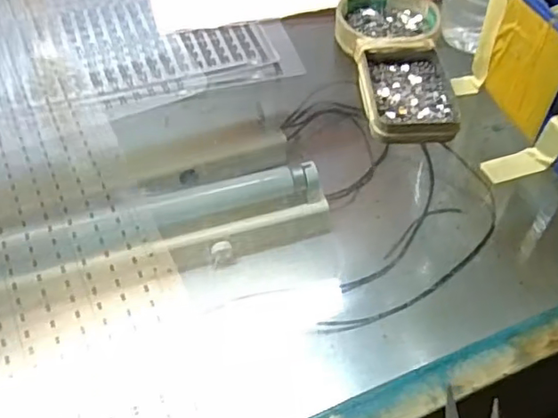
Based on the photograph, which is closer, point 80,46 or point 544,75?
point 544,75

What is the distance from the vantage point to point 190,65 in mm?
451

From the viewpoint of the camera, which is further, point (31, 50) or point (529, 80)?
point (31, 50)

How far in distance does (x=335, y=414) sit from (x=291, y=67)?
0.897ft

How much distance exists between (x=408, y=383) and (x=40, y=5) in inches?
16.63

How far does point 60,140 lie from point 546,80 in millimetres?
318

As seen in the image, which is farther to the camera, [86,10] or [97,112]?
[86,10]

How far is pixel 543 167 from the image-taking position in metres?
0.38

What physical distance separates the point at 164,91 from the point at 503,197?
1.127ft

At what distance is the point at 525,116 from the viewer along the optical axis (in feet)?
1.27

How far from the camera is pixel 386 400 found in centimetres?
28.2

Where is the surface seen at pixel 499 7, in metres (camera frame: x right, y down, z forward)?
(0.153, -0.139, 0.394)

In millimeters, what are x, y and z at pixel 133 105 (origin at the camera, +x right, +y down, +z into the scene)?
(-101, -73, 424)

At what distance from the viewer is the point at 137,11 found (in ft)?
1.64

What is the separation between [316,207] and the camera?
0.53 metres

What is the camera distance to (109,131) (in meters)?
0.41

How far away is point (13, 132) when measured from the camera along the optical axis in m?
0.40

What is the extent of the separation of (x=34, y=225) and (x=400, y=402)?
22.7 cm

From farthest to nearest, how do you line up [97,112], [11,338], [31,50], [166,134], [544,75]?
1. [166,134]
2. [31,50]
3. [97,112]
4. [544,75]
5. [11,338]

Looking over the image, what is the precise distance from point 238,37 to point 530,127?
0.24 metres

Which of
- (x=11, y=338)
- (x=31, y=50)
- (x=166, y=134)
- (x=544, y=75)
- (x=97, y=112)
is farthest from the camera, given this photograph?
(x=166, y=134)

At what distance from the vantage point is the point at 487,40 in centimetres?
41.3

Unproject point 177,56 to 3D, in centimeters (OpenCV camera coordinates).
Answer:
(-7.7, -11.7, 45.8)
